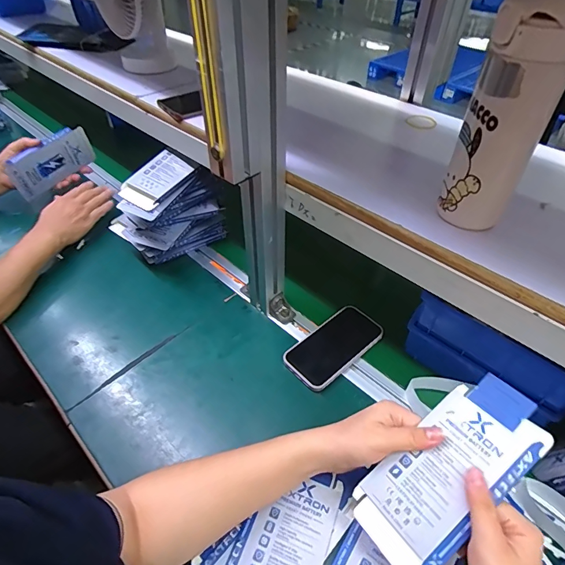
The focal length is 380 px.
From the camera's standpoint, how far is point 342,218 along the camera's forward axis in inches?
17.31

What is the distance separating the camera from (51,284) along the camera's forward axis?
677 millimetres

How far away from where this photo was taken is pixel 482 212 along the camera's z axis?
37.4 centimetres

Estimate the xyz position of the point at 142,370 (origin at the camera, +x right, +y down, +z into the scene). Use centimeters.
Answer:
(-19.7, 12.4, 54.0)

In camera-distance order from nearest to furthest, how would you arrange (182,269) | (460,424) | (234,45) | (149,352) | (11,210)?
(234,45) < (460,424) < (149,352) < (182,269) < (11,210)

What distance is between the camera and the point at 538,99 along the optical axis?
29.9 centimetres

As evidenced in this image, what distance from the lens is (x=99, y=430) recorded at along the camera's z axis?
48.0cm

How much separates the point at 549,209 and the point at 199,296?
0.493 metres

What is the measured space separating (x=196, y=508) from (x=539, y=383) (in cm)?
39.0

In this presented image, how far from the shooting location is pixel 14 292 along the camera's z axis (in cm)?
58.7

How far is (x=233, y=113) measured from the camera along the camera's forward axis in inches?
14.54

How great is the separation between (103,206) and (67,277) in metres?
0.153

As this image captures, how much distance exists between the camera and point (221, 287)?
2.122ft

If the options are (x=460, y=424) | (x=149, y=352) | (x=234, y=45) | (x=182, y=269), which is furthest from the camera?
(x=182, y=269)

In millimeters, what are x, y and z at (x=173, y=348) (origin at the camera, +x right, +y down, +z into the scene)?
(-161, 98, 567)

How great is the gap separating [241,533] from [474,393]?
275mm

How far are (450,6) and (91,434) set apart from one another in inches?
29.44

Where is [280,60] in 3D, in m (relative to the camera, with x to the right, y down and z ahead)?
(-0.002, -0.215, 0.377)

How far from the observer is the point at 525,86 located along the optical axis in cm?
29.2

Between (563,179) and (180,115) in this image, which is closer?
(563,179)

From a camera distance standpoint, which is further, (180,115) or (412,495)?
(180,115)

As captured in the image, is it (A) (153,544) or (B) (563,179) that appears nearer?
(A) (153,544)

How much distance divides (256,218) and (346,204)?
0.118m
